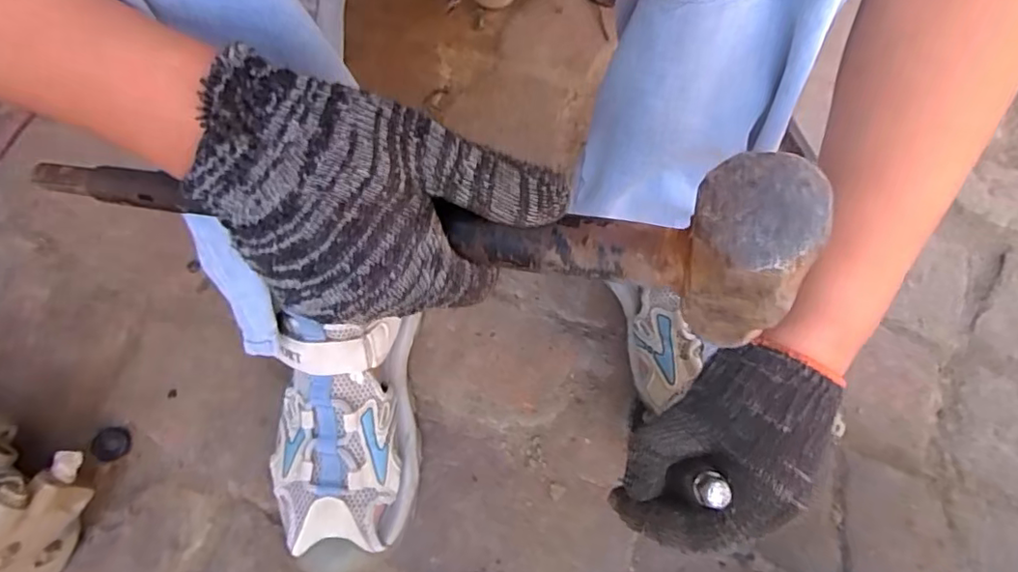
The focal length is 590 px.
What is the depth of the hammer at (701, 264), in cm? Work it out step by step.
Opposite edges: (34, 184), (823, 174)
True span parallel to the image plane ≈ 34.3 cm
Apparent span = sqrt((823 - 34)^2 + (184 - 174)^2) = 789 px
Depth = focal length * true span / apparent span = 590 * 34.3 / 789 = 25.6 cm
